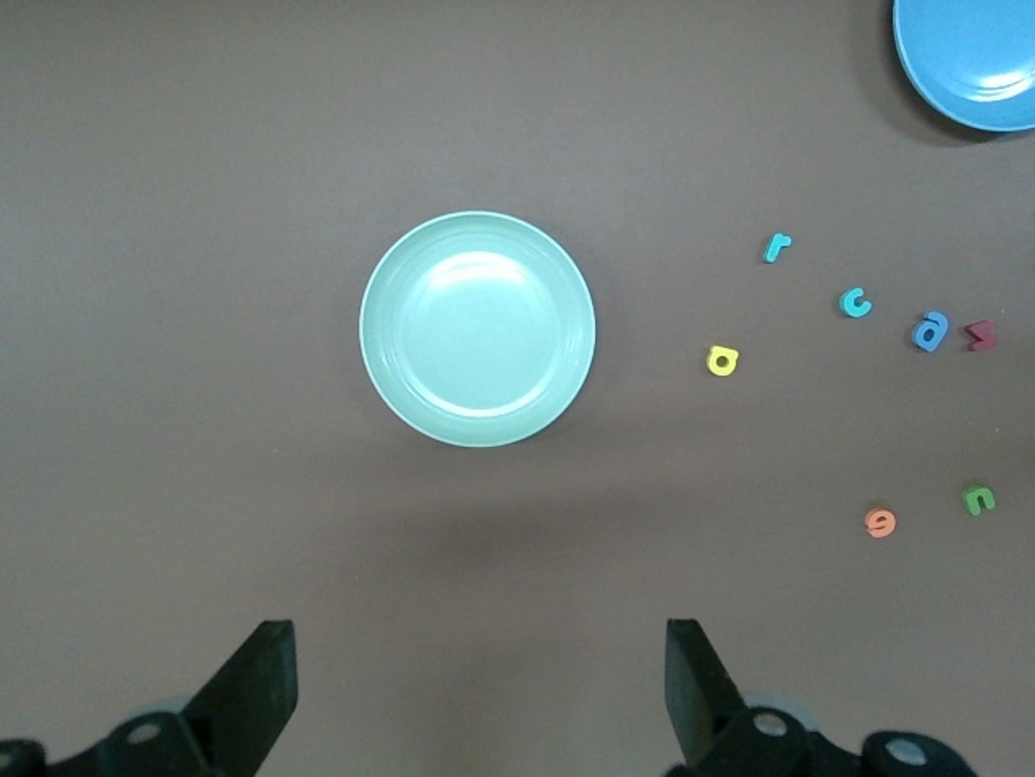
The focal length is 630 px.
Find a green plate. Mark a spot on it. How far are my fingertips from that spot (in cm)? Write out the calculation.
Where the fingertips would meet: pixel (483, 632), depth ≈ 16.4 cm
Green plate: pixel (476, 316), depth ≈ 54.4 cm
Ahead = object depth - fingertip depth = 54.4 - 16.4 = 38.0 cm
Right of the fingertips ≈ -3.0 cm
Down from the fingertips ≈ -13.1 cm
Distance = √(ahead² + right² + down²) = √(38.0² + (-3.0)² + (-13.1)²) = 40.3 cm
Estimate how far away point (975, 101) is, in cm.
53.1
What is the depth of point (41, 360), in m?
0.546
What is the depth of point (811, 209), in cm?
54.2
